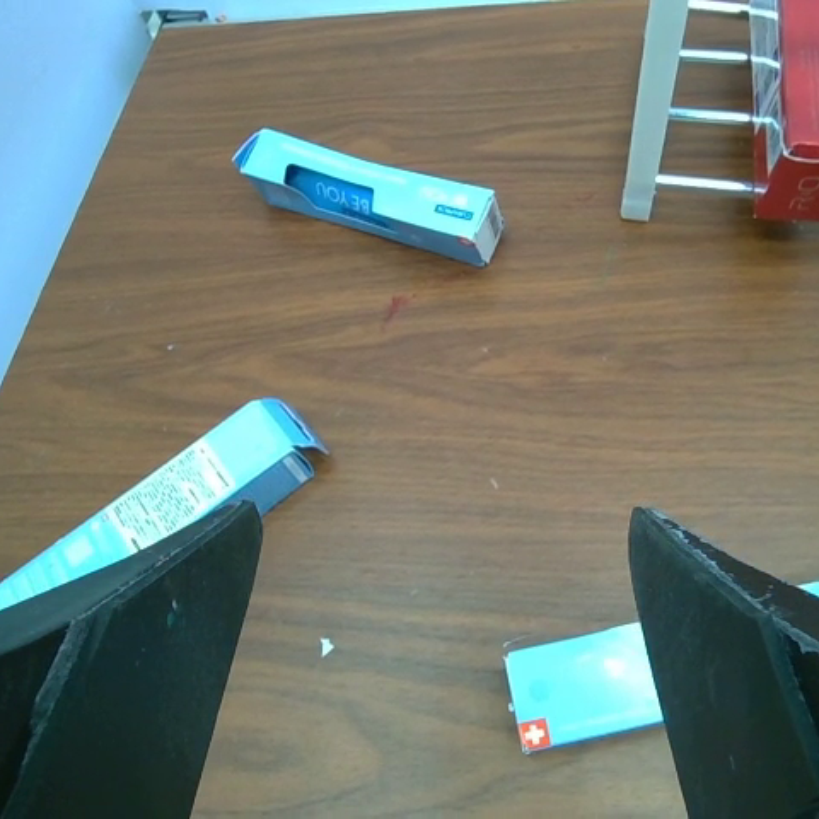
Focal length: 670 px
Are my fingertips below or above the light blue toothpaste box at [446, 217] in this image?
below
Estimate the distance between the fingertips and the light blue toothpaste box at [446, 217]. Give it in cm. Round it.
roughly 26 centimetres
